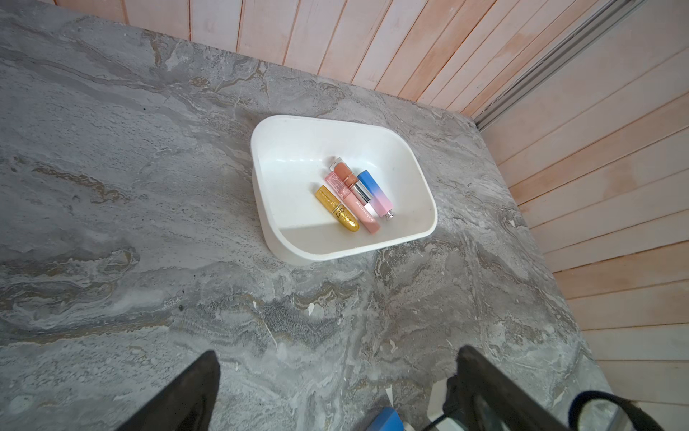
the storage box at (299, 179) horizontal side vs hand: Left
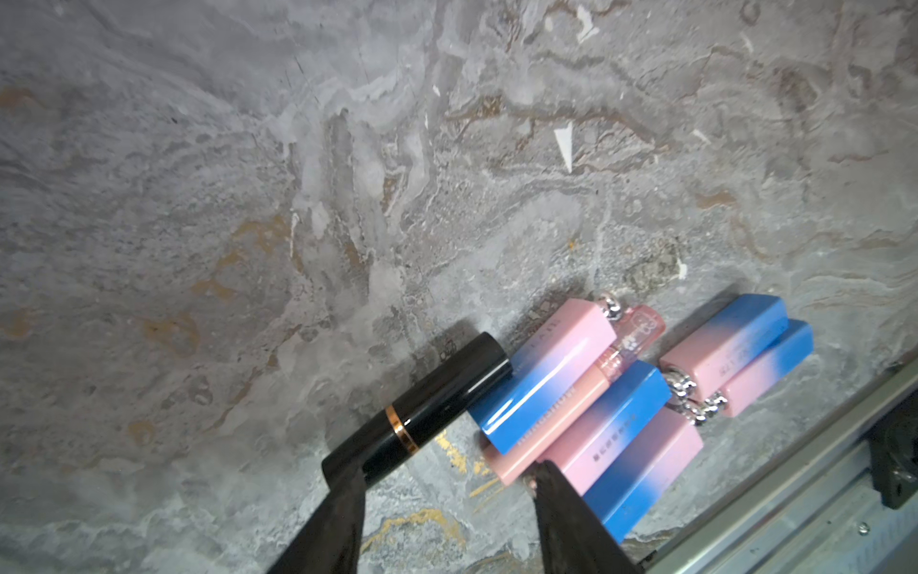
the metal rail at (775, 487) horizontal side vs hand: Right
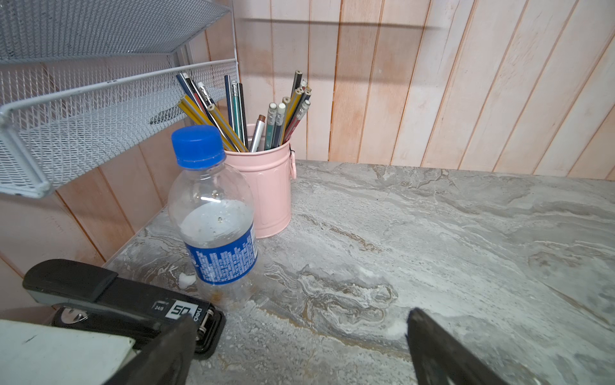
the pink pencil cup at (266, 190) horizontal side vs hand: Left
